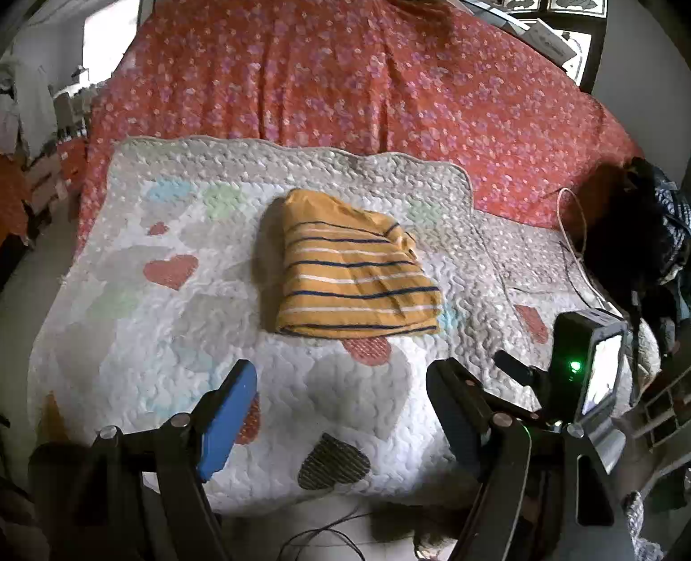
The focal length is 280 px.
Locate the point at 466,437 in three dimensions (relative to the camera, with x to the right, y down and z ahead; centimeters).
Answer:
(3.8, 4.9, 7.0)

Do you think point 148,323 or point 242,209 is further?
point 242,209

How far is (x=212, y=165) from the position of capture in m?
0.47

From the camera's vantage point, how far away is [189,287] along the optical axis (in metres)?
0.34

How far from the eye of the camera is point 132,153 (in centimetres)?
41.2

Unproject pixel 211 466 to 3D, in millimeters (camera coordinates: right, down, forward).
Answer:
(-40, 55, 60)

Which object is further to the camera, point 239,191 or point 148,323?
point 239,191

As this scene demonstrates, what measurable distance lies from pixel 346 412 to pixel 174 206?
0.48 metres

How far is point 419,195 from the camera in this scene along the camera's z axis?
0.57 m

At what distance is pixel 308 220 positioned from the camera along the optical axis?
38.7cm

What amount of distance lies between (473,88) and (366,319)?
0.62 metres

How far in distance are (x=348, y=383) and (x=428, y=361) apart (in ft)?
0.42

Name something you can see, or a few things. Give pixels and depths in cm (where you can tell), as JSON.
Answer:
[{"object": "white quilted mat", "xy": [132, 338], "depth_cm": 25.5}, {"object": "small yellow garment", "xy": [351, 268], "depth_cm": 33.3}, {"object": "orange floral sheet", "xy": [366, 78], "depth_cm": 42.9}, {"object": "black cable", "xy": [322, 529]}]

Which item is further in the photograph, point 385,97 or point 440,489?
point 385,97

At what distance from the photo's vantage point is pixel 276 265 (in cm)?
39.7

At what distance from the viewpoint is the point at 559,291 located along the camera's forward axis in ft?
1.64

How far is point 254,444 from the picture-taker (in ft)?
0.75

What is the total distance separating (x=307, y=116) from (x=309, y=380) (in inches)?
18.76
